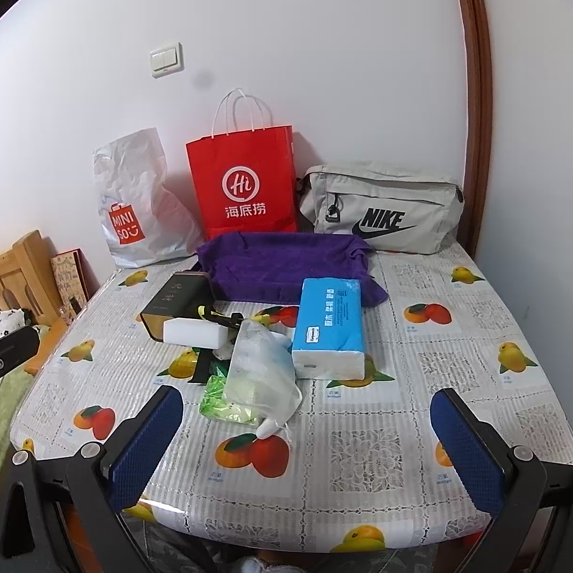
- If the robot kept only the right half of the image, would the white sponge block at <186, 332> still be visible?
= no
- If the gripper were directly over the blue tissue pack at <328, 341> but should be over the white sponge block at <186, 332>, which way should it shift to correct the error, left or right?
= left
